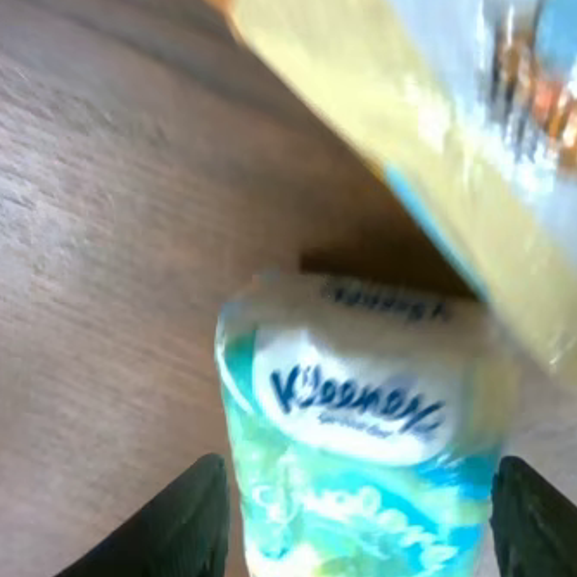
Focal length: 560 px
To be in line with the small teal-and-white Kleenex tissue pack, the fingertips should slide 1 mm right.
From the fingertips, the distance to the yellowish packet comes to 55 mm.
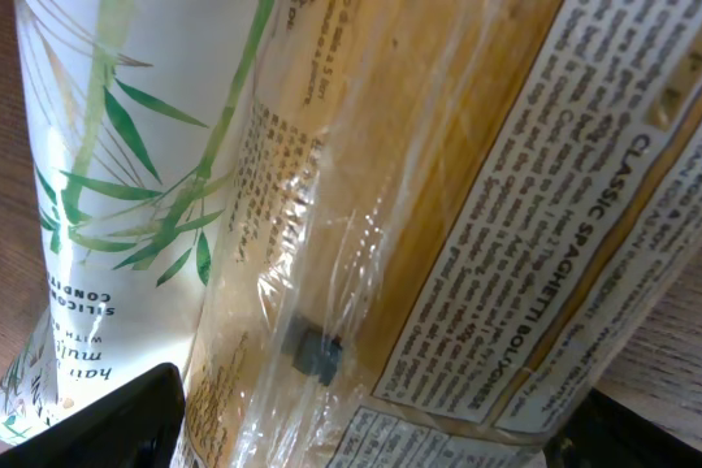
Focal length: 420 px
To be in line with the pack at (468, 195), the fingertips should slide 15 mm right.
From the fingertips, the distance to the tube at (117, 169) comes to 67 mm.
